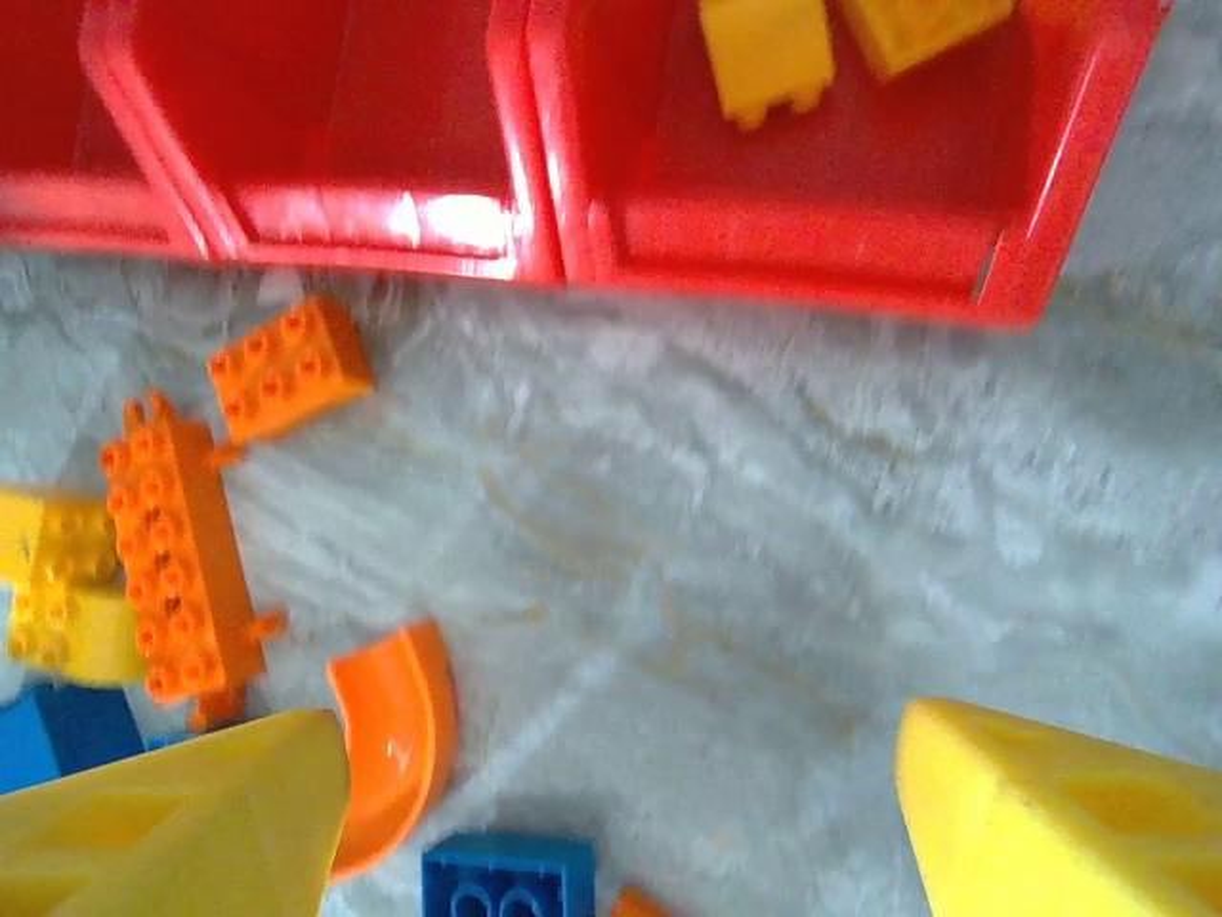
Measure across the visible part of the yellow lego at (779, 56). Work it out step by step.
Real size ≈ 3.2 cm
Opposite edges: (713, 66), (830, 50)
Size in pixels = √((830 - 713)² + (66 - 50)²) = 118 px
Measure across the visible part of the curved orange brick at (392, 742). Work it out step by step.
Real size ≈ 6.4 cm
Opposite edges: (391, 635), (393, 847)
Size in pixels = √((393 - 391)² + (847 - 635)²) = 212 px
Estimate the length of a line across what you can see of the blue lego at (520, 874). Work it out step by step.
Real size ≈ 5.0 cm
Opposite edges: (422, 874), (592, 874)
Size in pixels = 592 - 422 = 170 px
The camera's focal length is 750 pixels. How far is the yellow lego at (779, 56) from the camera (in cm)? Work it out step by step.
Distance from the camera = focal length × real size / size in pixels = 750 × 3.2 / 118 = 20.3 cm
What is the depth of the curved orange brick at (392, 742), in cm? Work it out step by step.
Distance from the camera = focal length × real size / size in pixels = 750 × 6.4 / 212 = 22.6 cm
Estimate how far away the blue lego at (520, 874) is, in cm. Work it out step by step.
Distance from the camera = focal length × real size / size in pixels = 750 × 5.0 / 170 = 22.1 cm
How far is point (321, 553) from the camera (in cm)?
26.1
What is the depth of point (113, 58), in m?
0.196
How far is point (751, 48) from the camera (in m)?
0.207
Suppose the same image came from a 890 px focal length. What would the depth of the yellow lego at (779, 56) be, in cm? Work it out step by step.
Distance from the camera = focal length × real size / size in pixels = 890 × 3.2 / 118 = 24.1 cm
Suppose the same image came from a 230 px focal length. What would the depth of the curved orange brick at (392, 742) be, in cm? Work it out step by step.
Distance from the camera = focal length × real size / size in pixels = 230 × 6.4 / 212 = 6.9 cm
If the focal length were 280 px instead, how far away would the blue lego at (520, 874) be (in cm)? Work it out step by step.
Distance from the camera = focal length × real size / size in pixels = 280 × 5.0 / 170 = 8.2 cm
